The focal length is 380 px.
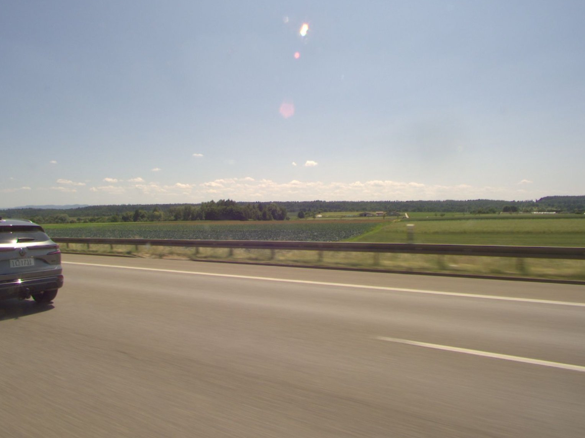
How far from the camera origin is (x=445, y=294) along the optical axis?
827 centimetres

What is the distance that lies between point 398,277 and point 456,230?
185 feet

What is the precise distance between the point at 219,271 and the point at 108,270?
151 inches

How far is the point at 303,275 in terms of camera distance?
1122cm

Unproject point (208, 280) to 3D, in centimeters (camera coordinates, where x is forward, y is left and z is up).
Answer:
(1021, 234, -163)

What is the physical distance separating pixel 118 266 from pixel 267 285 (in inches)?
268

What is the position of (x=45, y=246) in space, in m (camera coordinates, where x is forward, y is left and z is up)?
(5.27, 3.63, -0.40)

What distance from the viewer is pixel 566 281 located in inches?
383

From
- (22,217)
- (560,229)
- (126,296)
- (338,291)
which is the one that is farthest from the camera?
(560,229)

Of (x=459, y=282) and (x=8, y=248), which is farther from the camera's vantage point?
(x=459, y=282)

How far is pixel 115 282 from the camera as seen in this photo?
9.57 meters

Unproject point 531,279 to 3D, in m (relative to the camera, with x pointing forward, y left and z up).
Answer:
(10.07, -6.05, -1.47)

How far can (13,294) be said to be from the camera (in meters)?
4.83

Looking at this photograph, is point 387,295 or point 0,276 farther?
point 387,295

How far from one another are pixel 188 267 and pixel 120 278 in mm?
2898

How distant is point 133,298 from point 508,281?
30.2ft

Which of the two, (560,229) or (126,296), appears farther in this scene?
(560,229)

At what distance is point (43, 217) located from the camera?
21.6ft

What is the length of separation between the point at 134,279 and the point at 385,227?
2636 inches

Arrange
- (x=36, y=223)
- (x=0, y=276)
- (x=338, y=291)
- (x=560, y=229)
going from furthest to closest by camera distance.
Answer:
(x=560, y=229)
(x=338, y=291)
(x=36, y=223)
(x=0, y=276)

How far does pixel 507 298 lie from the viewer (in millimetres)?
7840

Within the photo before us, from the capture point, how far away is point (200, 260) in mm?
15078

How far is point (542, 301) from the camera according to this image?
25.3ft
